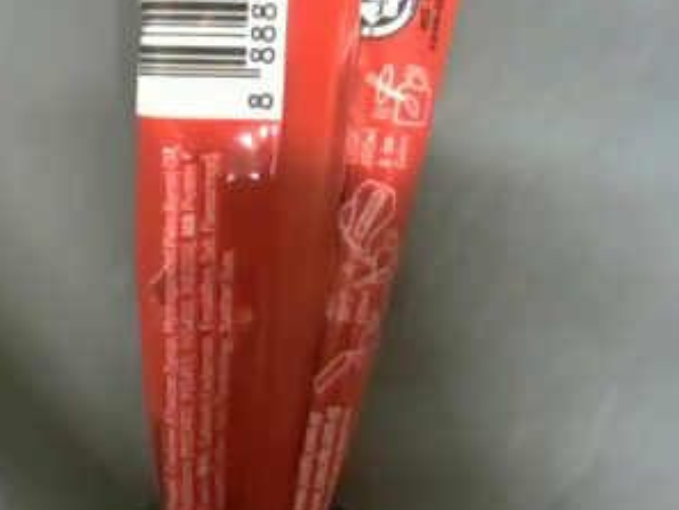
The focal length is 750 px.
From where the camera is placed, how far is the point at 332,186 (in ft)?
0.243

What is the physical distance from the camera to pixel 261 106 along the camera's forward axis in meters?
0.071

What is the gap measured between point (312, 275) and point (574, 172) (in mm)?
34

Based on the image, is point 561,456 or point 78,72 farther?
point 561,456

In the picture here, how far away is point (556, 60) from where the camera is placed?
8.5cm

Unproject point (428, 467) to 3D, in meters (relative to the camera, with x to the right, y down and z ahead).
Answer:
(0.011, 0.027, 0.097)

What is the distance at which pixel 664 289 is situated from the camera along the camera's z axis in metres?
0.094

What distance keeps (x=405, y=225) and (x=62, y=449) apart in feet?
0.168

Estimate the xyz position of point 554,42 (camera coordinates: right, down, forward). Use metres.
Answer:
(0.022, -0.023, 0.085)

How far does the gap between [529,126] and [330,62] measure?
2.7 centimetres

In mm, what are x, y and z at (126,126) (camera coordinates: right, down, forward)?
(-24, -14, 80)

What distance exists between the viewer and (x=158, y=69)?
70mm

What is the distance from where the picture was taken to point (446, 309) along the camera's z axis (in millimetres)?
91

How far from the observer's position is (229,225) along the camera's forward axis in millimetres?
72

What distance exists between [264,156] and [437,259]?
2.7cm

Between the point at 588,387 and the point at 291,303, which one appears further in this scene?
the point at 588,387

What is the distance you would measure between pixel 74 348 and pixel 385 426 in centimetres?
4.0

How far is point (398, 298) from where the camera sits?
0.294 ft

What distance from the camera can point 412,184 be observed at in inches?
3.09
